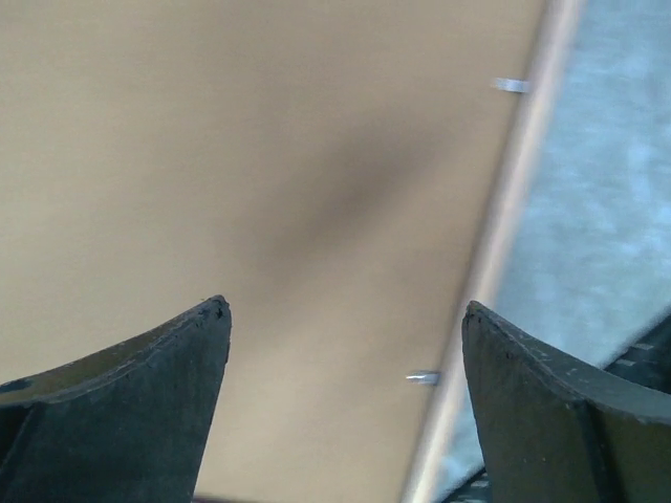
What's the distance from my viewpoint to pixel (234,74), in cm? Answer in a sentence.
The distance from the camera to pixel (234,74) is 26.7 centimetres.

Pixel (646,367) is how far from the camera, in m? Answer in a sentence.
Measured from the camera, pixel (646,367) is 0.322 metres away.

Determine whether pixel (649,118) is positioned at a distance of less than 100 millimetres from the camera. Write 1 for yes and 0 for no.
0

